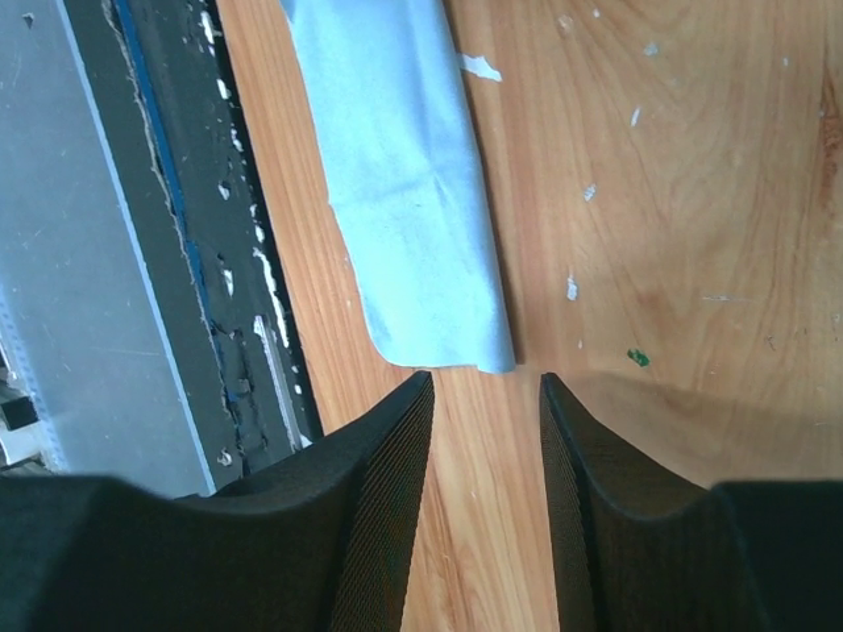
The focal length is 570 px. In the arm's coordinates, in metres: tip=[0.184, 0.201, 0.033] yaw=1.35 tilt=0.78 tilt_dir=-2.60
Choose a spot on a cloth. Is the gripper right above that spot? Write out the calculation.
Cloth: at (373, 45)
Going straight down, the gripper lands at: (532, 356)
Error right in the image ≈ -0.056 m
Error up in the image ≈ 0.088 m
Image right, in the arm's axes = (cos(yaw), sin(yaw)) = (cos(1.35), sin(1.35)) = (0.219, 0.976)
Image up, in the arm's axes = (-sin(yaw), cos(yaw)) = (-0.976, 0.219)
Move = error right × image right + error up × image up = -0.056 × (0.219, 0.976) + 0.088 × (-0.976, 0.219) = (-0.098, -0.035) m
Goal = tip + move = (0.184, 0.201) + (-0.098, -0.035) = (0.086, 0.166) m
Distance to move = √((-0.098)² + (-0.035)²) = 0.104 m
Lined up (within 0.02 m)? 0.104 ≥ 0.02, so no
